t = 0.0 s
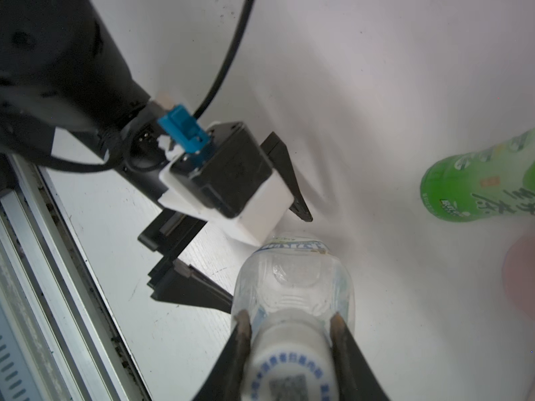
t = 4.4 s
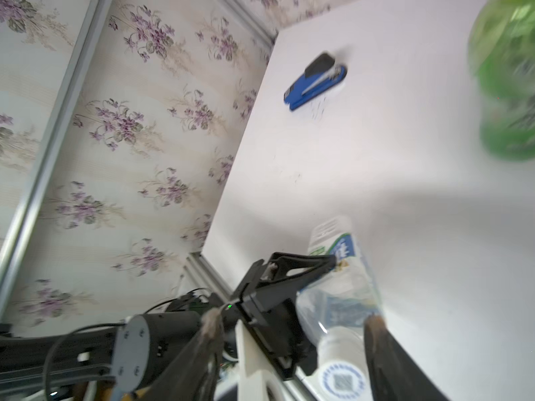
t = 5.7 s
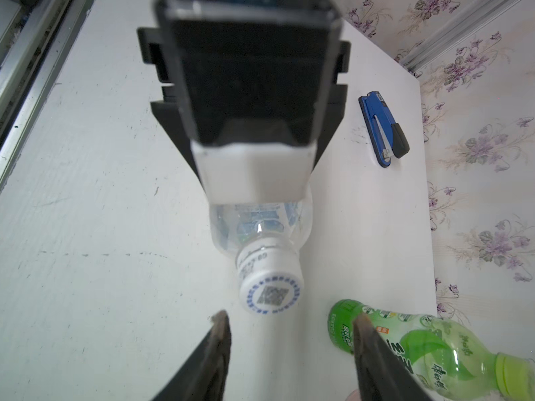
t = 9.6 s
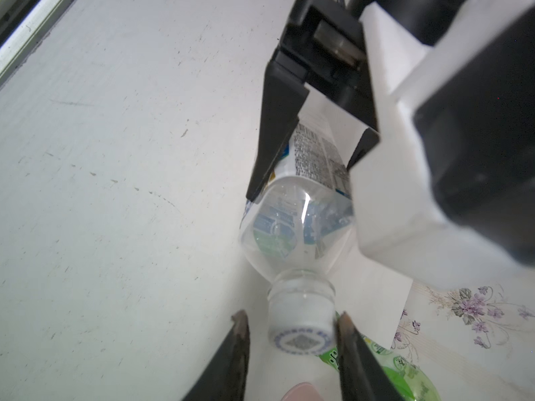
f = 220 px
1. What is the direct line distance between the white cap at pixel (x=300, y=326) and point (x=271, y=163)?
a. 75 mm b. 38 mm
a.
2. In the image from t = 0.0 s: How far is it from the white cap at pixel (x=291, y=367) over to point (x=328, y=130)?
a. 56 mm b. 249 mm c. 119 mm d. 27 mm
b.
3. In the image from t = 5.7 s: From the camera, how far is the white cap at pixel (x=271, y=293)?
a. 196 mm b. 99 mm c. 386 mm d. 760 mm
b.
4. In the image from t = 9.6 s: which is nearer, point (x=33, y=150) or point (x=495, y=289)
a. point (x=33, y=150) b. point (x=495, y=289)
a.
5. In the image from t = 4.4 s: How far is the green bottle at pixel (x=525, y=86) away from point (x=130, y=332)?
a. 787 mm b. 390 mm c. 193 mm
b.
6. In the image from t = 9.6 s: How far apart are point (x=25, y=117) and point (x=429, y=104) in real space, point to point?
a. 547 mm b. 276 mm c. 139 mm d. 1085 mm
b.
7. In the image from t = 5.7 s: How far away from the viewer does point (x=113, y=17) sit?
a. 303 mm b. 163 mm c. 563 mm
a.
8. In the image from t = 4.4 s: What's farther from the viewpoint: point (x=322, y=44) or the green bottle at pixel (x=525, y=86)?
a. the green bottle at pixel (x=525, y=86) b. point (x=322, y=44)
b.
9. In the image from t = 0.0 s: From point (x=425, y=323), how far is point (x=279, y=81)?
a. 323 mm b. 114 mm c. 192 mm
a.
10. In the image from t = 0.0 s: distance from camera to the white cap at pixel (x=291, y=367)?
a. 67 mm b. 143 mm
a.
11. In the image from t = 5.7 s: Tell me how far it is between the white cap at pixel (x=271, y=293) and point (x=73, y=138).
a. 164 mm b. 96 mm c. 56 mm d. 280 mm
d.
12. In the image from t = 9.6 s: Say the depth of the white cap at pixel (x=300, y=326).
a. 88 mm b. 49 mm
a.
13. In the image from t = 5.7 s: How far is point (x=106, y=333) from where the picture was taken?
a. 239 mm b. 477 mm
a.
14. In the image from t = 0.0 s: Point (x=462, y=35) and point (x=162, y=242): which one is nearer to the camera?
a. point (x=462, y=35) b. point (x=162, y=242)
b.
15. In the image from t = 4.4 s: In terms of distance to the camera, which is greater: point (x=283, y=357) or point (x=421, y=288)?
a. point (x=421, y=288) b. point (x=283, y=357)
a.
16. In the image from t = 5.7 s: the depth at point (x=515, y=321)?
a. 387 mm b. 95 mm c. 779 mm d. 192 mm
a.
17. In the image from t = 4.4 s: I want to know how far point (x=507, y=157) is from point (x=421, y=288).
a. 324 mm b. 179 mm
b.
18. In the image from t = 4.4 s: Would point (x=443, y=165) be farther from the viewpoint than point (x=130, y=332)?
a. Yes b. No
a.
